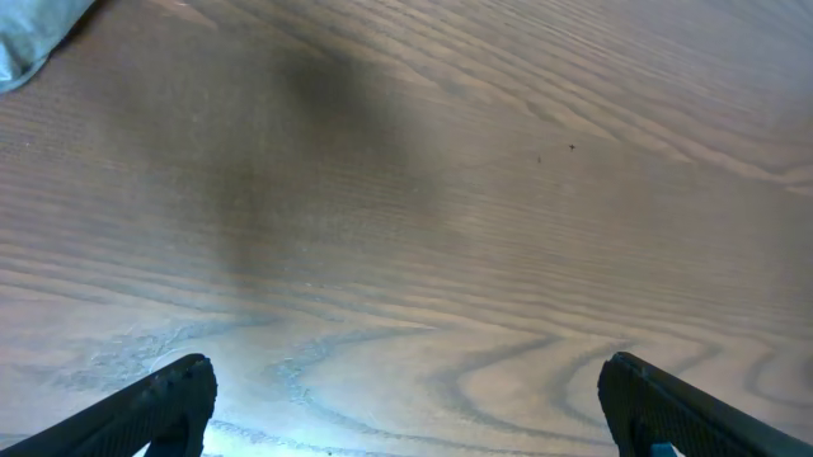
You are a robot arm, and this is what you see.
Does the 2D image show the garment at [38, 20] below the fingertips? no
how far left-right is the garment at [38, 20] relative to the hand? left by 18.5 cm
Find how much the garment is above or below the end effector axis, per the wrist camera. up by 7.6 cm
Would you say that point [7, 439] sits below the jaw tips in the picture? yes
